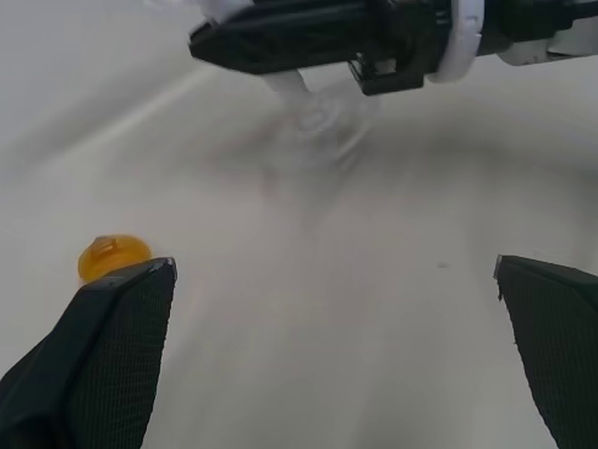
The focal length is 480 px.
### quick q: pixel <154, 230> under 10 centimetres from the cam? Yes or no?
no

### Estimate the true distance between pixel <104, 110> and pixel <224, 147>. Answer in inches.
3.5 inches

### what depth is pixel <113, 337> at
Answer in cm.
7.0 centimetres

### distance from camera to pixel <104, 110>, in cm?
30.9 centimetres

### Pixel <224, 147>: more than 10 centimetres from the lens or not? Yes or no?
yes

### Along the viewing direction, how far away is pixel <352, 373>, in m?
0.183 metres

